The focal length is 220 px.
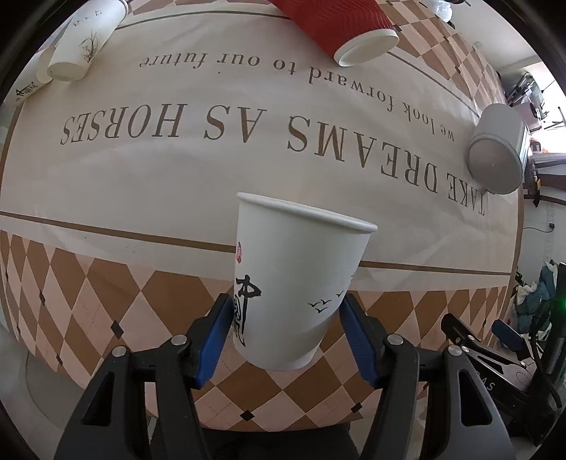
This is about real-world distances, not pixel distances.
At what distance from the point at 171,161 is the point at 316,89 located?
0.125 m

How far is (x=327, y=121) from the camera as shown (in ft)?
0.485

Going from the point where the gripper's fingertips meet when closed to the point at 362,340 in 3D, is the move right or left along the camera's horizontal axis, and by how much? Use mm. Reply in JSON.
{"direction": "right", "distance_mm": 32}

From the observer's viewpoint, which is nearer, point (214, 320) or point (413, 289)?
point (214, 320)

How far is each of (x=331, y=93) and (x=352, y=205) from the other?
9.5 cm

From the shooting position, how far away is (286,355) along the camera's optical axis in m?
0.101

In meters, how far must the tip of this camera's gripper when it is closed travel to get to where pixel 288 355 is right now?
0.039

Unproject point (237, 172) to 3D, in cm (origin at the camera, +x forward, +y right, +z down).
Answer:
(14.2, -3.2, -4.6)

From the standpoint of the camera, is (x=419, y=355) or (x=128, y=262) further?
(x=128, y=262)

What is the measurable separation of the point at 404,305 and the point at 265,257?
16.4cm

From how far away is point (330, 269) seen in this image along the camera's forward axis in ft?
0.271

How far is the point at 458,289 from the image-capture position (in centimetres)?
19.4

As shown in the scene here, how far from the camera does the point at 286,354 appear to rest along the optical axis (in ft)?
0.330

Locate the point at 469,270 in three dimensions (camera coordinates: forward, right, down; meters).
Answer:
(0.195, 0.232, 0.038)

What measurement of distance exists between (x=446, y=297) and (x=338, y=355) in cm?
14.3

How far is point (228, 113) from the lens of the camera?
0.135 meters

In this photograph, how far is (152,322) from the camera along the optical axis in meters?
0.140

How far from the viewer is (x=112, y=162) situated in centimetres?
12.2

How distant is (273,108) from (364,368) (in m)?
0.168

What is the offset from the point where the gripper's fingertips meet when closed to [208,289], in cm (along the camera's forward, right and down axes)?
(1.6, -5.4, 0.1)

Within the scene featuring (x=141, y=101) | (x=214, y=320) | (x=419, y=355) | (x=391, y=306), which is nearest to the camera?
(x=419, y=355)

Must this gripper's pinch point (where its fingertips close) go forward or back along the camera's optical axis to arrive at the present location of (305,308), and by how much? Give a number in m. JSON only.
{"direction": "back", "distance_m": 0.042}

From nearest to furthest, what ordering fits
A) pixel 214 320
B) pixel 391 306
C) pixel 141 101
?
1. pixel 214 320
2. pixel 141 101
3. pixel 391 306

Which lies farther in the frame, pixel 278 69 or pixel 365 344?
pixel 278 69

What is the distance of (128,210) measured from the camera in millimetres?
130

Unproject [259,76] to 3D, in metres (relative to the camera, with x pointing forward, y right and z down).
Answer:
(0.135, -0.020, -0.128)

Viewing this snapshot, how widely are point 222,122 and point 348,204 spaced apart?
0.111m
